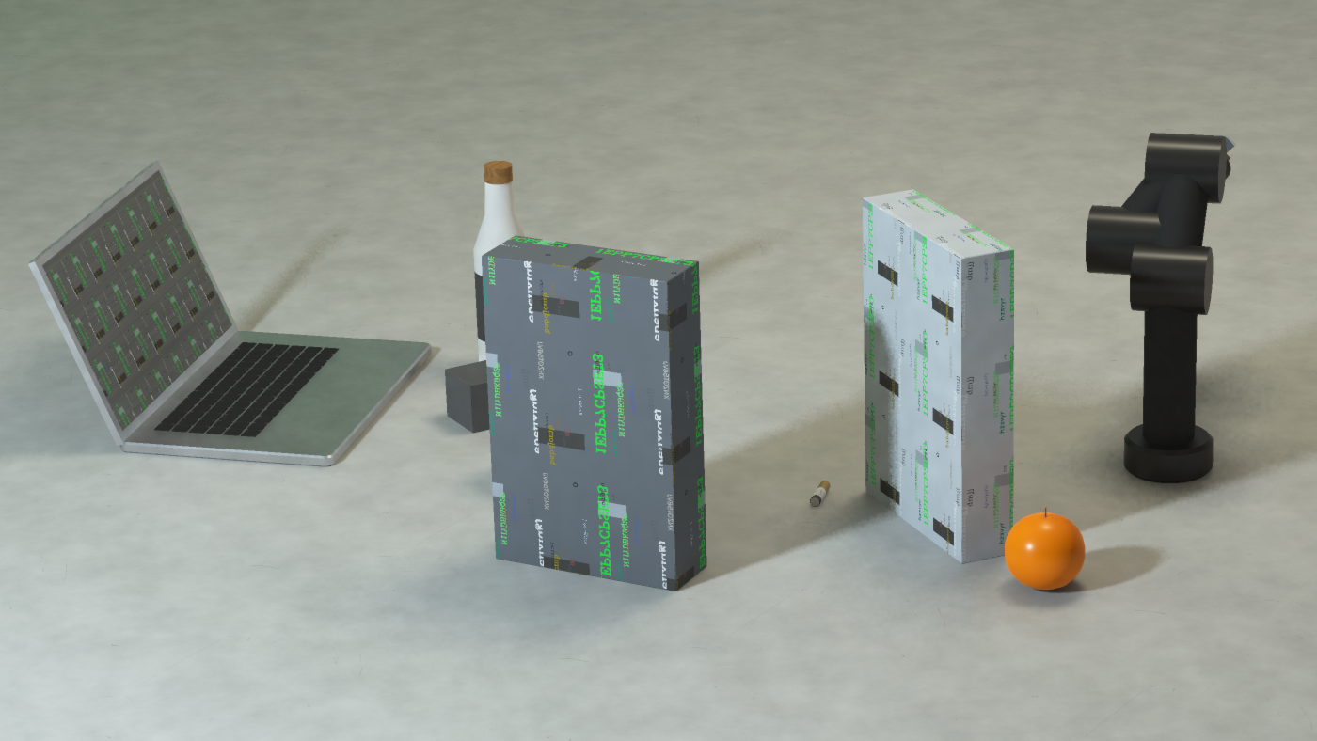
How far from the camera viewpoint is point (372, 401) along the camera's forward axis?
409.9 cm

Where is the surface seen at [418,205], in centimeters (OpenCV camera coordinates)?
(-29.2, -20.1, 475.0)

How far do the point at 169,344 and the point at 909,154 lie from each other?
1.128m

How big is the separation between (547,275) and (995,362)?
42.4 centimetres

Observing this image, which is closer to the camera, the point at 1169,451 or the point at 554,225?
the point at 1169,451

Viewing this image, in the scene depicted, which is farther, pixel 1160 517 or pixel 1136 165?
pixel 1136 165

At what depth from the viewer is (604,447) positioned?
362.8cm

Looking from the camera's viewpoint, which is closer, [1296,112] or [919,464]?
[919,464]

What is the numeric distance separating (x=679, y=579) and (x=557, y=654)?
0.579 ft

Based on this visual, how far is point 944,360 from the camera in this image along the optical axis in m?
3.646

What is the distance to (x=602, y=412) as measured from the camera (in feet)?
11.862

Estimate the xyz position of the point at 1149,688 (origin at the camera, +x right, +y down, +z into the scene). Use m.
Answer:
(0.429, 0.278, 3.419)

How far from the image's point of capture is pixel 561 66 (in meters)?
5.300

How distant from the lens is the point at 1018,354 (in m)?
4.208

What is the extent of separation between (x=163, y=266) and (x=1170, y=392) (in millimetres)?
1106

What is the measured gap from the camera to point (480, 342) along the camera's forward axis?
4185 mm

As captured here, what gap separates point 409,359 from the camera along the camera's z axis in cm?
421.3
